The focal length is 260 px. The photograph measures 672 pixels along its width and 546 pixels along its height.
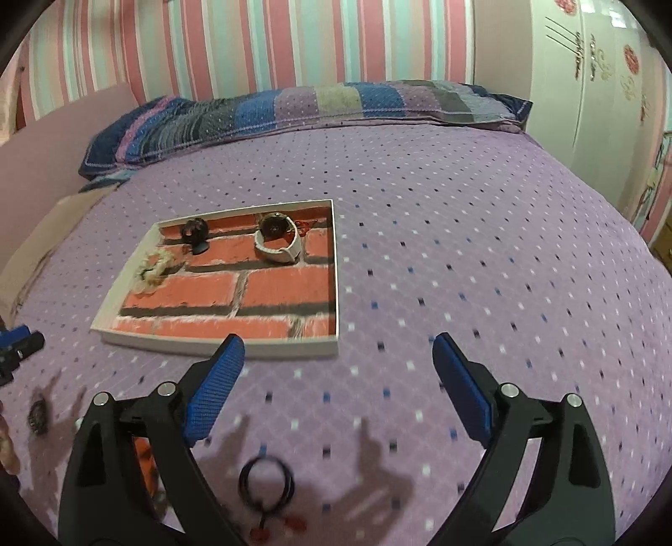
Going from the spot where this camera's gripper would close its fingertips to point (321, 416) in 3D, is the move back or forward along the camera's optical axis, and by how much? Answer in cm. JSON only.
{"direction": "forward", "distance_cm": 6.8}

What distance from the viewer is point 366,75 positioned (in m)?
1.238

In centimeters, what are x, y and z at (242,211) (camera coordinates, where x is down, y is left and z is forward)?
(-9.1, 15.2, 39.8)

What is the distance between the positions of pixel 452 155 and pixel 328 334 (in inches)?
24.12

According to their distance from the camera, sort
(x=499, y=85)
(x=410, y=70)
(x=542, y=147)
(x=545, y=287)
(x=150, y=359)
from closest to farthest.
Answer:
(x=150, y=359) < (x=545, y=287) < (x=542, y=147) < (x=499, y=85) < (x=410, y=70)

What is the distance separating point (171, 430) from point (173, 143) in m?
1.175

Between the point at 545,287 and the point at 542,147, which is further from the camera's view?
the point at 542,147

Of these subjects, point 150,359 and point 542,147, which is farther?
point 542,147

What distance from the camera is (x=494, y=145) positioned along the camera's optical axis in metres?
0.719

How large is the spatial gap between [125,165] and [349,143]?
41.68 inches

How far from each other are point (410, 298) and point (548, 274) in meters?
0.229

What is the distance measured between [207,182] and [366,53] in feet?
4.191

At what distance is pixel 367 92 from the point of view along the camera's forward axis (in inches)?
33.34

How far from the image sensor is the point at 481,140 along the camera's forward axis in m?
0.753

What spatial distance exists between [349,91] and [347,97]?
1.52 inches

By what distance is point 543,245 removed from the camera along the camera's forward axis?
0.333 meters

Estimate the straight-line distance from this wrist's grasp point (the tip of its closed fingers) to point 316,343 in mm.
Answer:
97

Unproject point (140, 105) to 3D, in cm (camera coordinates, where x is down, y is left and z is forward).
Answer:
(-113.7, 137.7, 115.9)

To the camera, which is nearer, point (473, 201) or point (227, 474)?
point (227, 474)

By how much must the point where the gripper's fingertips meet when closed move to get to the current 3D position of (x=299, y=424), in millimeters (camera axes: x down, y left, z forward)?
(98, 32, 62)

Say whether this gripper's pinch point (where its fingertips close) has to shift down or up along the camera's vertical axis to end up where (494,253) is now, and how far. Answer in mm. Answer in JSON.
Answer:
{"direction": "up", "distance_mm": 56}

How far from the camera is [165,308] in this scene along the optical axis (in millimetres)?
293

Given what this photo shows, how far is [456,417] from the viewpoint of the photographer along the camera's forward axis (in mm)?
181

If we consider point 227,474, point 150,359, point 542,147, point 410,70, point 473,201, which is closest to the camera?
point 227,474

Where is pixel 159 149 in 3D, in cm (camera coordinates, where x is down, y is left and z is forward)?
(-51.3, 76.7, 85.5)

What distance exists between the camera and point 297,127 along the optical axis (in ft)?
2.812

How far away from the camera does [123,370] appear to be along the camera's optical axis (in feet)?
0.723
